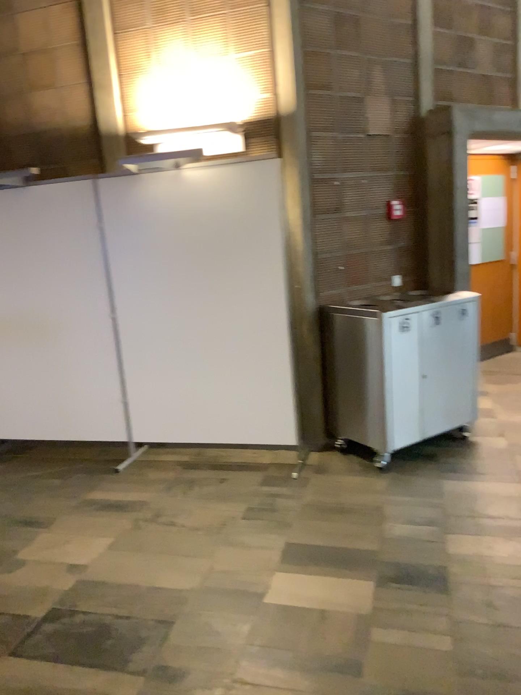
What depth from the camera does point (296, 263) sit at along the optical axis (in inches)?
146

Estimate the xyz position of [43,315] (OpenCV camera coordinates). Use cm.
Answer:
(-154, -21, 405)

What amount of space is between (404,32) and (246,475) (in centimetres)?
322

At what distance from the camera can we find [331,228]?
3.84m

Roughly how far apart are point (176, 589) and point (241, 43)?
3.12m

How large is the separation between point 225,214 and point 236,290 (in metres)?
0.47

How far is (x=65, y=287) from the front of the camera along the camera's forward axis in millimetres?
3959

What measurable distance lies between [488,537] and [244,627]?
50.2 inches

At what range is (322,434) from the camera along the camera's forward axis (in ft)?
13.3

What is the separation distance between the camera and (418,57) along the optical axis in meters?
4.11

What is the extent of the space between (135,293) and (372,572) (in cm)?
228

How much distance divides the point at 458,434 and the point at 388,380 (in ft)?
3.14

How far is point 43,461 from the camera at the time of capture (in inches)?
163

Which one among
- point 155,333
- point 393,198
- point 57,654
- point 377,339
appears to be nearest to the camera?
point 57,654

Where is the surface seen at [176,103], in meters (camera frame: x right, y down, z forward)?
(-0.55, -1.57, 3.73)

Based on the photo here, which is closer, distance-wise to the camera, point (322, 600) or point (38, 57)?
point (322, 600)

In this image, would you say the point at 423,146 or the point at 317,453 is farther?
the point at 423,146

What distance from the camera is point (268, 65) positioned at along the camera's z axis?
3.54 m

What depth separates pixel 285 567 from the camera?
8.67 feet

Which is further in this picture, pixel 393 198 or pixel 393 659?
pixel 393 198

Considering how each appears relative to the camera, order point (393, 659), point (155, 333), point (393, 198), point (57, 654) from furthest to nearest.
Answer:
point (393, 198) → point (155, 333) → point (57, 654) → point (393, 659)

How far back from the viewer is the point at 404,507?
3.11m

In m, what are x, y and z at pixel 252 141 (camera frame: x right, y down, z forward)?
(-0.06, -1.29, 3.62)
